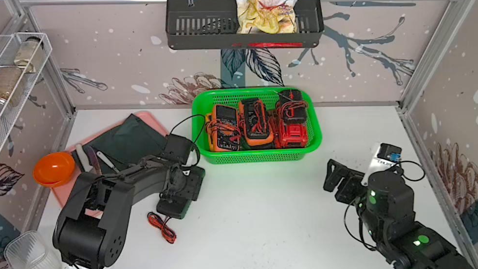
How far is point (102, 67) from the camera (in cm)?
116.6
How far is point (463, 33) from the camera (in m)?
1.008
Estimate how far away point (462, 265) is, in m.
0.523
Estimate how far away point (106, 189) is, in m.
0.575
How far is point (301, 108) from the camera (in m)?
1.039
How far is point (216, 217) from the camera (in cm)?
96.7
